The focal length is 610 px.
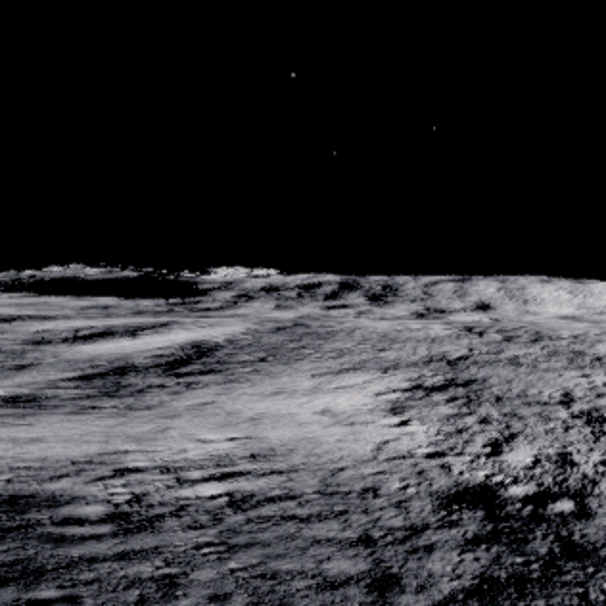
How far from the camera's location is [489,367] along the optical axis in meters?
43.9

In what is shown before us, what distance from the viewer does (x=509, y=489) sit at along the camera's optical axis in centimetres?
1959

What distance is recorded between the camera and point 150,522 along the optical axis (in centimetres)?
1476

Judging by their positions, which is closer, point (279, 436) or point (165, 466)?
point (165, 466)

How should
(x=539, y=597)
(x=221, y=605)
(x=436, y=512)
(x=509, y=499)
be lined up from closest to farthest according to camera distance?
(x=221, y=605)
(x=539, y=597)
(x=436, y=512)
(x=509, y=499)

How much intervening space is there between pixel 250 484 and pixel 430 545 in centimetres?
559

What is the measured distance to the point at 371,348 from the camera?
51.7 m

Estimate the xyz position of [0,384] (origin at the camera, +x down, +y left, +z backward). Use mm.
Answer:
(4622, 17048, -33257)

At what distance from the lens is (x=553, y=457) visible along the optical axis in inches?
915

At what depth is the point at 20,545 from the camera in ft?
41.4

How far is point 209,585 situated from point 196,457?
9.09 metres

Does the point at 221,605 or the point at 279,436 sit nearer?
the point at 221,605

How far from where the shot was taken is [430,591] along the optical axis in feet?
42.4

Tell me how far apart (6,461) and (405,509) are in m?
12.0

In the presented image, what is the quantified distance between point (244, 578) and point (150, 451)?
968 centimetres

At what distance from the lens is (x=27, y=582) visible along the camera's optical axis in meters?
11.2

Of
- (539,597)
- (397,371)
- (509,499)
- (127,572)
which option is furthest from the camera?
(397,371)

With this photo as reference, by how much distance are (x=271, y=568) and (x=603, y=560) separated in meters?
7.82

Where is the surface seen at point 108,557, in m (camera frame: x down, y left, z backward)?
(5.30, 4.10, -12.70)

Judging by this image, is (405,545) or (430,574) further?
(405,545)

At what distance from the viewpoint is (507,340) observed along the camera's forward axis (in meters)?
56.6

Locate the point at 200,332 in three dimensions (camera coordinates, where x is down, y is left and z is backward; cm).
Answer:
(304, 1059, -6148)

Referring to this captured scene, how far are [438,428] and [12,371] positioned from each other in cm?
2676
